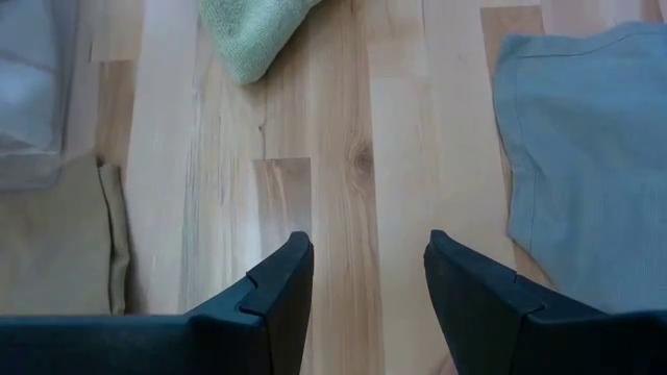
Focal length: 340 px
[request] Relative to the TCP, is the tan towel near (64, 234) off to the right?
(A) No
(B) Yes
[reply] A
[request] How far ahead, along the approach direction, is the green towel near (251, 25) from the gripper fingers?
(A) 15.1 cm
(B) 7.0 cm
[reply] A
[request] alignment move for the green towel near (251, 25)?
(A) left by 6.7 cm, up by 8.3 cm
(B) right by 6.7 cm, down by 8.3 cm
(C) left by 6.7 cm, down by 8.3 cm
(D) right by 6.7 cm, up by 8.3 cm
[reply] A
[request] How much farther forward along the gripper's axis is the tan towel near (64, 234) than the fingertips?
(A) 9.8 cm
(B) 4.7 cm
[reply] A
